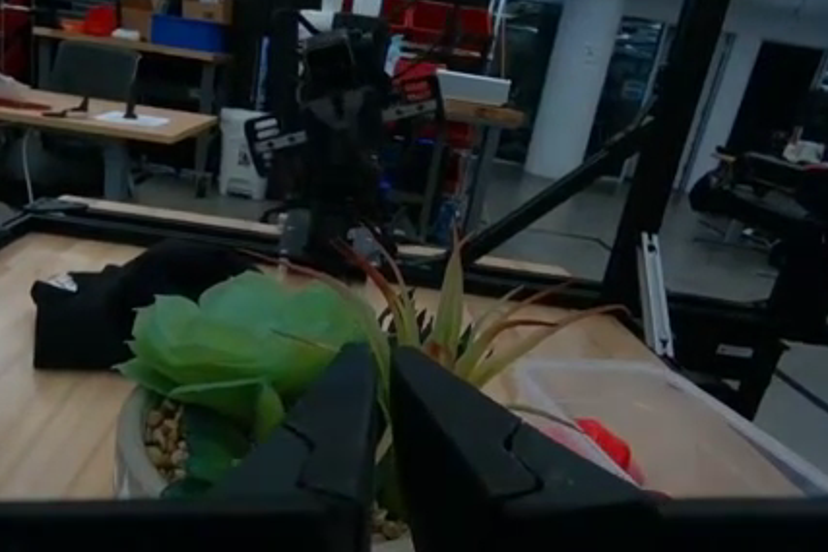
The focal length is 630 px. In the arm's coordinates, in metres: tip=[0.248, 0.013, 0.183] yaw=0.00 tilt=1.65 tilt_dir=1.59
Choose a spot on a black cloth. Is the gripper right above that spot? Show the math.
Black cloth: pixel (82, 332)
Spot straight below the gripper: below the picture
Offset right in the picture: about -0.177 m
Offset up in the picture: about 0.349 m
Picture right, in the arm's axes = (cos(yaw), sin(yaw)) = (cos(0.00), sin(0.00)) = (1.000, 0.000)
Picture up, in the arm's axes = (-sin(yaw), cos(yaw)) = (0.000, 1.000)
Move = offset right * picture right + offset up * picture up = -0.177 * (1.000, 0.000) + 0.349 * (0.000, 1.000) = (-0.177, 0.349) m
Goal = tip + move = (0.248, 0.013) + (-0.177, 0.349) = (0.071, 0.362) m
Distance to move = sqrt((-0.177)^2 + 0.349^2) = 0.391 m
Lined up (within 0.02 m)? 0.391 >= 0.02, so no
